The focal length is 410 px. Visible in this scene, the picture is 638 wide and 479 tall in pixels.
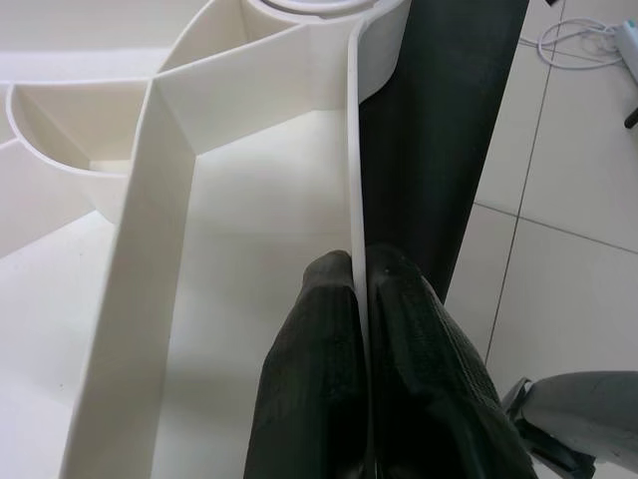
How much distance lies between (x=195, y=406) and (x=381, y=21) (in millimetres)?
151

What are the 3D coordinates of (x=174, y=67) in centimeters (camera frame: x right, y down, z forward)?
(-5.6, -6.3, 15.1)

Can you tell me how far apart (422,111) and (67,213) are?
5.84 inches

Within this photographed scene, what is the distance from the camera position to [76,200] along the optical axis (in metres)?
0.159

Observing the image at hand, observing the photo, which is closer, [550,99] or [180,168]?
[180,168]

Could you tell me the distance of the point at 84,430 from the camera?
8.8cm

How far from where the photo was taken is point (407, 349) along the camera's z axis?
62 millimetres

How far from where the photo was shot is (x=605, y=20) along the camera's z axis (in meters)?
1.139

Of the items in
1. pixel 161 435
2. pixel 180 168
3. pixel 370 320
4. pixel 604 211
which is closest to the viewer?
pixel 370 320

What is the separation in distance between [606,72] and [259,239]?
4.129ft

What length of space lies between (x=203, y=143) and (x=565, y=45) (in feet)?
4.175

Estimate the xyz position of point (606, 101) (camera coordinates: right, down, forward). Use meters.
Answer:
(0.703, -0.339, 1.020)

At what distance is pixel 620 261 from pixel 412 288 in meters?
0.985

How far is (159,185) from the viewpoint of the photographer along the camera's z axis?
0.141 metres

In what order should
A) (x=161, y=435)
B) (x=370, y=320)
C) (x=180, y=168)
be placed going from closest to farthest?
(x=370, y=320)
(x=161, y=435)
(x=180, y=168)

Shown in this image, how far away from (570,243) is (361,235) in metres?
0.943

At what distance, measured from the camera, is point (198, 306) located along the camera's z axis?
14.0cm

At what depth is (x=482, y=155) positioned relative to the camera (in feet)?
0.554

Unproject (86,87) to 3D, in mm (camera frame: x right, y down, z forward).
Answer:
(-86, -54, 146)

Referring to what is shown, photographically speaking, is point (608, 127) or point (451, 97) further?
point (608, 127)

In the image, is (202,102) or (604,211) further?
(604,211)

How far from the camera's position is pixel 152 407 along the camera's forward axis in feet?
0.394

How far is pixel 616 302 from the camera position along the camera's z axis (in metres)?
0.818
